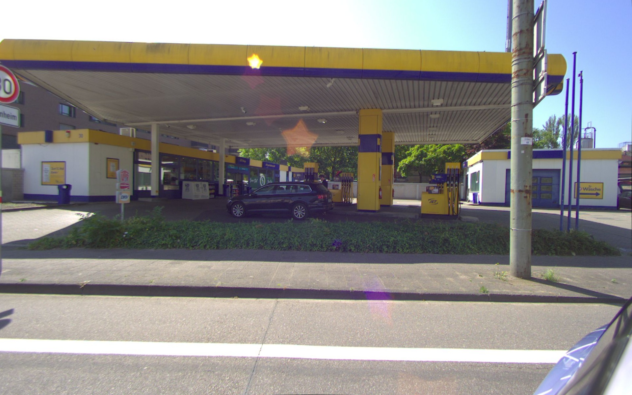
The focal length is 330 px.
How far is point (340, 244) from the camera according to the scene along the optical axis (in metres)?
7.67

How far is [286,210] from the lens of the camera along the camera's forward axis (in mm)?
13004

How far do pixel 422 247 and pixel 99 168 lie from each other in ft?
54.1

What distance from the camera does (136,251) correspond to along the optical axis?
24.0ft

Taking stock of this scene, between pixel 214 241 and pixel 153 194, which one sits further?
pixel 153 194

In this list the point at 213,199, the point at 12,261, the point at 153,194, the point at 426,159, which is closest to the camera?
the point at 12,261

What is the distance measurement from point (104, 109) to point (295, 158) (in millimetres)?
34247

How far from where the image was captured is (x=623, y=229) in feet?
40.1

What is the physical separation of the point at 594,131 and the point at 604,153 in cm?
6799

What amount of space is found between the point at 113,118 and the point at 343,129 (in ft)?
44.1

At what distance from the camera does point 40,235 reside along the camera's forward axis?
9374 millimetres

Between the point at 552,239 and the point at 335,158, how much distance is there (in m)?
51.3

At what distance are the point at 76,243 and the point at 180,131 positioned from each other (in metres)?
16.1

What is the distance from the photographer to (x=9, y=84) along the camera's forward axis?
18.3ft

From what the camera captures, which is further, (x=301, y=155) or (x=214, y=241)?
(x=301, y=155)

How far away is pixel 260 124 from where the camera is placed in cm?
1944

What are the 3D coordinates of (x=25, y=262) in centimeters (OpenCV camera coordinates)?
(-544, 126, 620)

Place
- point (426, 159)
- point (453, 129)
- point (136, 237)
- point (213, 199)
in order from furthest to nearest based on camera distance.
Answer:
point (426, 159) → point (213, 199) → point (453, 129) → point (136, 237)

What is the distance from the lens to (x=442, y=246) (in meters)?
7.68

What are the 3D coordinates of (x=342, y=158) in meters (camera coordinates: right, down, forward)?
(5.02, -5.65, 54.11)

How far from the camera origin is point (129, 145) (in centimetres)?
1831

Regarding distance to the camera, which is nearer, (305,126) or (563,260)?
(563,260)

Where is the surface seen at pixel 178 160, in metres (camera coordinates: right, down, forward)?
(-10.95, -2.60, 26.77)
